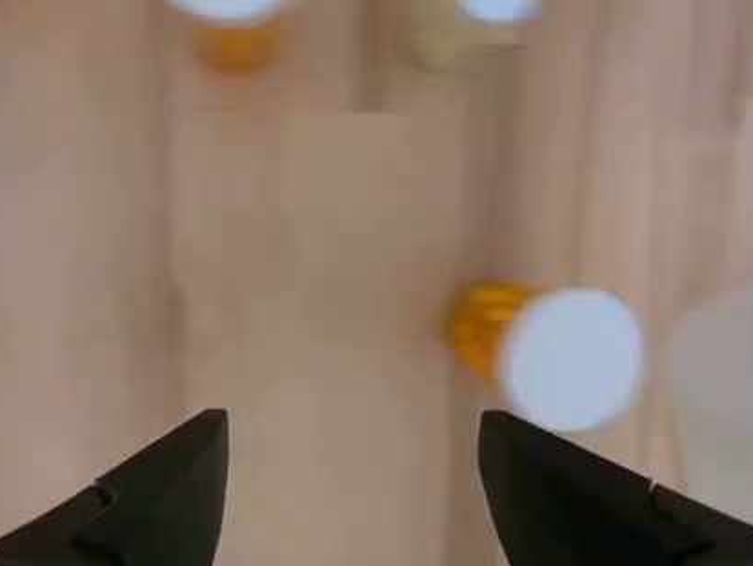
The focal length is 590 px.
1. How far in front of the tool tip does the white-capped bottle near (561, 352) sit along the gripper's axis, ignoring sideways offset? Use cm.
7.1 cm.
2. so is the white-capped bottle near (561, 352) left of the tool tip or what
No
